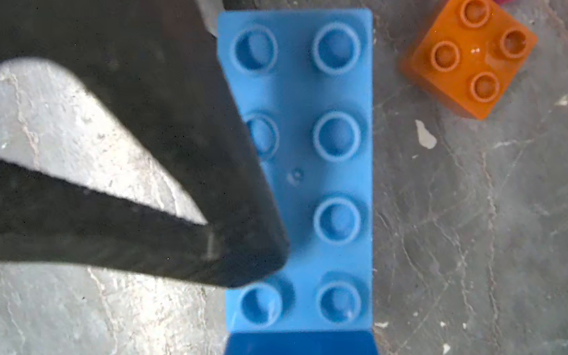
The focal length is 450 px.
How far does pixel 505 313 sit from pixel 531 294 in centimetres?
1.2

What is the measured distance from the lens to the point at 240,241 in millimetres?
81

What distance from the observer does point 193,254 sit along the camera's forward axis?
0.083 meters

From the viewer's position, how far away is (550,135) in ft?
0.549

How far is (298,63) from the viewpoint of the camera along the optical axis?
0.090 metres

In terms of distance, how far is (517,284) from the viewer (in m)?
0.178

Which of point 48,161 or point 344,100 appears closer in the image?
point 344,100

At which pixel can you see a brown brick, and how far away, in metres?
[469, 49], 0.144 metres

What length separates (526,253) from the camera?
0.575ft

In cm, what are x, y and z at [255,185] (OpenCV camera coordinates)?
(-0.4, 0.1, 7.0)

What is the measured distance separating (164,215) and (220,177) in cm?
2.4

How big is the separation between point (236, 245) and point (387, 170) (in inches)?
4.01

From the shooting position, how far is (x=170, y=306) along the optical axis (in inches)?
7.15

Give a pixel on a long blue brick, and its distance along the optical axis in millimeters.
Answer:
(302, 156), 92 millimeters

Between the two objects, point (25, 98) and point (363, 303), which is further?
point (25, 98)

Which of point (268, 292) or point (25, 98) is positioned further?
point (25, 98)

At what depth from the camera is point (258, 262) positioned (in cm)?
8.8

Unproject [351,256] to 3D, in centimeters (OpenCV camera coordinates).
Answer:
(1.4, 1.5, 9.6)

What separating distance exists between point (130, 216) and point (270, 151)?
0.095 feet
